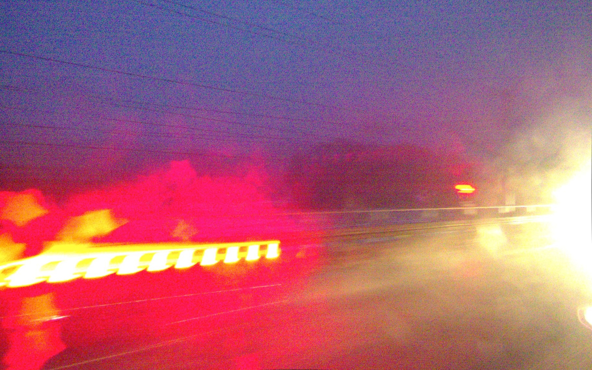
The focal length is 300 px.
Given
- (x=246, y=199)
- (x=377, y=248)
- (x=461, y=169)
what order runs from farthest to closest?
(x=461, y=169)
(x=377, y=248)
(x=246, y=199)

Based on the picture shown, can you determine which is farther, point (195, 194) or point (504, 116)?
point (504, 116)

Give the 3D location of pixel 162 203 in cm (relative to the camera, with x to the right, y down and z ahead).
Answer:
(-110, 13, 247)

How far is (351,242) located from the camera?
8.20 metres

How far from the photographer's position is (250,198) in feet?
8.55

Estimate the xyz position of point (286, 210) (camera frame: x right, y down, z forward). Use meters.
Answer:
(-0.10, 0.21, 2.77)

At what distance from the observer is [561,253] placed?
741 centimetres

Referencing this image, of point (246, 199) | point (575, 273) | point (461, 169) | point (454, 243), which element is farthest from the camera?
point (461, 169)

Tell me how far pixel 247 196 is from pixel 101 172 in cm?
105

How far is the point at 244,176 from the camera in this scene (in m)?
2.72

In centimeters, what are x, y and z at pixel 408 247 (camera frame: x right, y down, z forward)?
(294, 155, 813)

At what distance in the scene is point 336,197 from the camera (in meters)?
78.2

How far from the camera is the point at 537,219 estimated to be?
13023mm

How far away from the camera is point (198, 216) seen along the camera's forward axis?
7.27 feet

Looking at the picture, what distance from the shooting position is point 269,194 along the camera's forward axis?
2.56m

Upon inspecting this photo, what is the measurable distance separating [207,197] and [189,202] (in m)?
0.30

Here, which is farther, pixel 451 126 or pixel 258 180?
pixel 451 126

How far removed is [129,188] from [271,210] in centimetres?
115

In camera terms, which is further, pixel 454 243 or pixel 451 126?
pixel 451 126

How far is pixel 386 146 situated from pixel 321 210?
1472cm

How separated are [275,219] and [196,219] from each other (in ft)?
2.34

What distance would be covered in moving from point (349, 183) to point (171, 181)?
892 inches

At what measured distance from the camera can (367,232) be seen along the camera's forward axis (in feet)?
25.0
